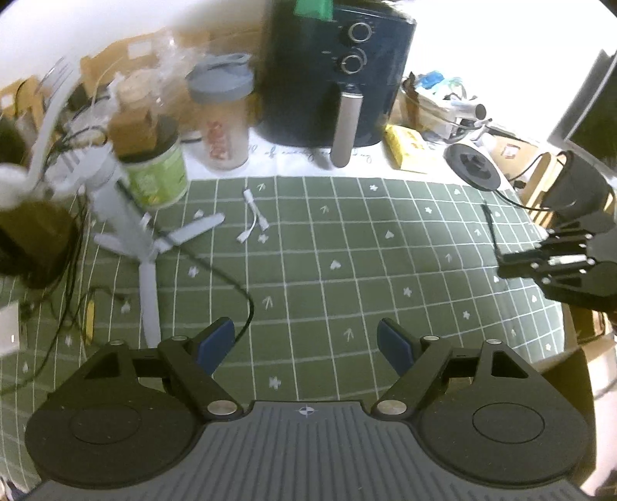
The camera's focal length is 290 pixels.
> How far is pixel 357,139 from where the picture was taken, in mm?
about 490 mm
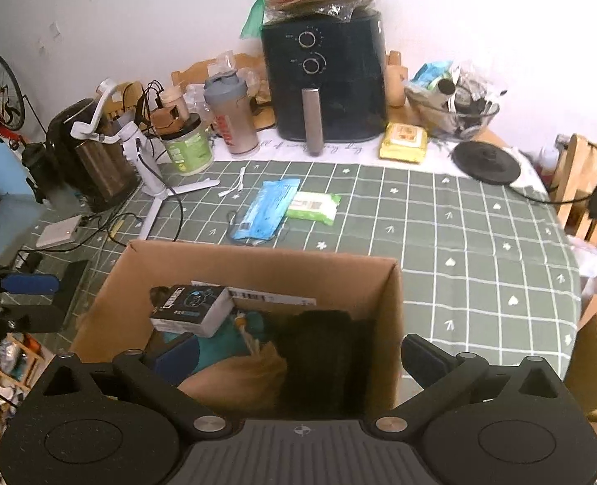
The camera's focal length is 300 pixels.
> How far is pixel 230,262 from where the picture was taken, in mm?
about 266 mm
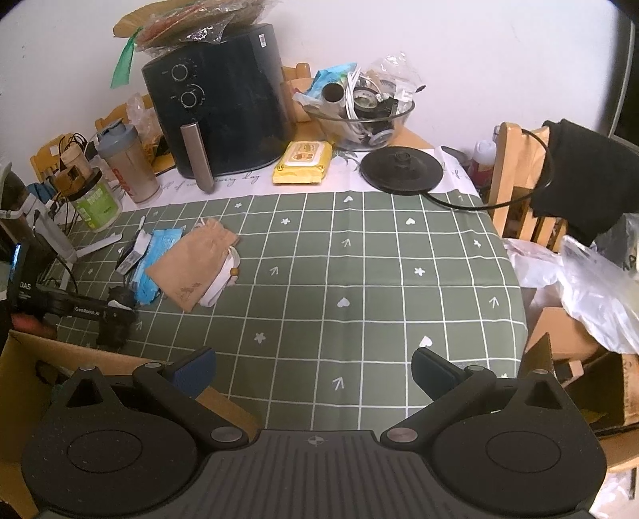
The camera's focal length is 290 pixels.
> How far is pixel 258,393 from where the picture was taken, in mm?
about 305 mm
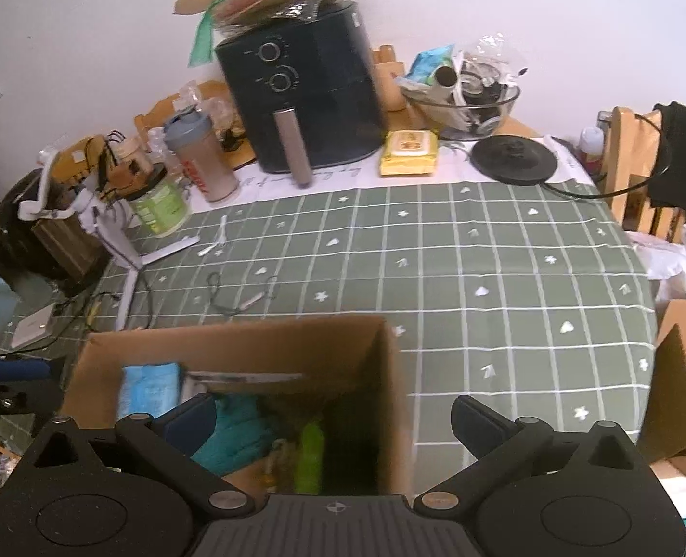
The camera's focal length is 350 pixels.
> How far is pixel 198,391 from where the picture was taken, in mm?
about 258 mm
